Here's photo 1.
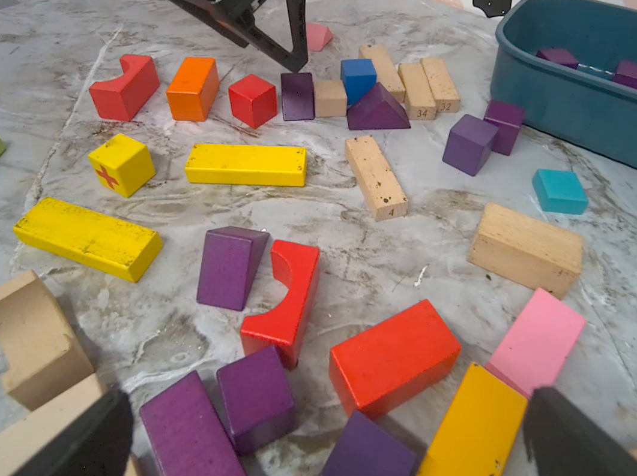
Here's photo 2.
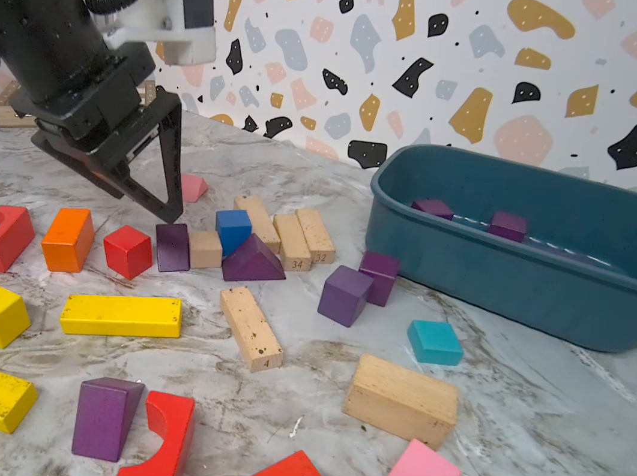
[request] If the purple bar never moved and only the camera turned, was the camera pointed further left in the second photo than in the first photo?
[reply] No.
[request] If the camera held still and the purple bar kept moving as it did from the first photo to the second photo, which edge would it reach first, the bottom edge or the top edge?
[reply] The bottom edge.
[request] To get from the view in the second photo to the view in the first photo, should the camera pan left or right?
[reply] Left.
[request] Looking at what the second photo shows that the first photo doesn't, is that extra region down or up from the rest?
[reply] Up.
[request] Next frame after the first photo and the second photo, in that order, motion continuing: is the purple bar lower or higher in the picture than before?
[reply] Lower.
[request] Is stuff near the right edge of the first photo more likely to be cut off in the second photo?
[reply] No.
